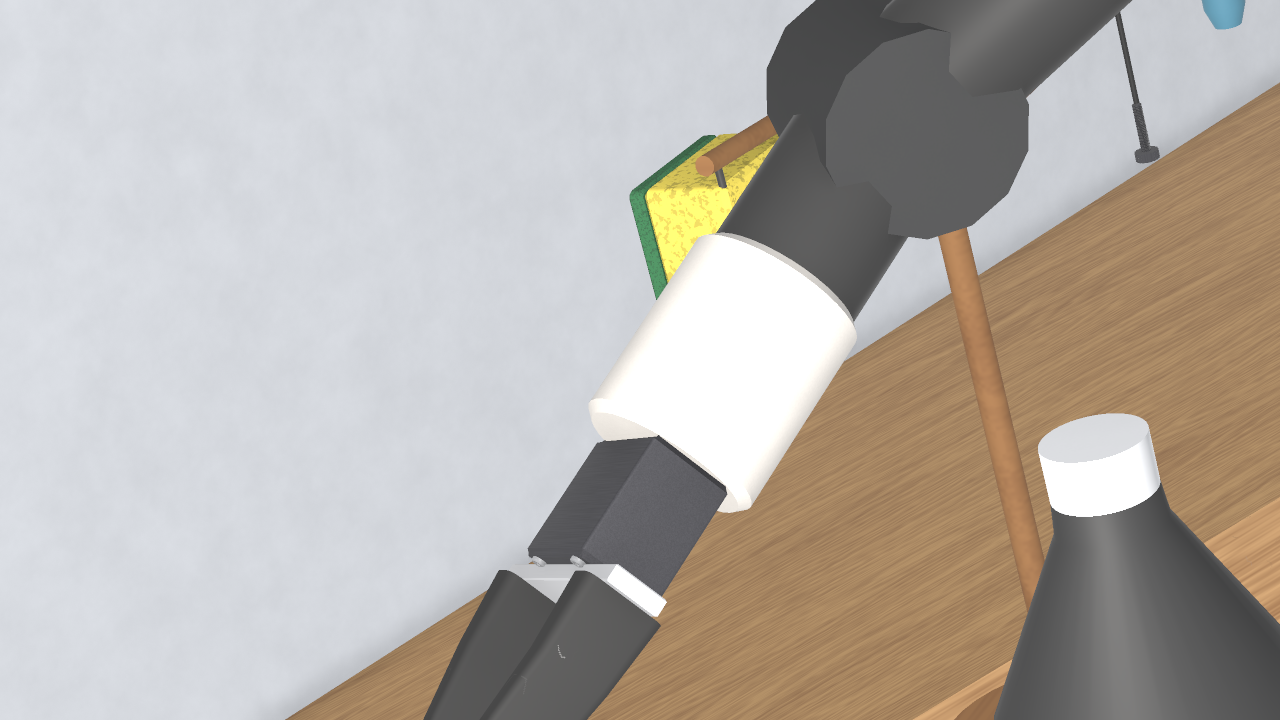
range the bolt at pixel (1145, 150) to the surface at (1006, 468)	0.14 m
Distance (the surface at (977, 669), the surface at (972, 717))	2.09 m
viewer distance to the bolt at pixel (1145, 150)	1.33 m
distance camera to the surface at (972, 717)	1.41 m
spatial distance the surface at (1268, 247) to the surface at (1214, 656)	3.55 m
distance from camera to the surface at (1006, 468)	1.33 m
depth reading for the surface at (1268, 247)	4.37 m
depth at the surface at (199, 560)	3.70 m
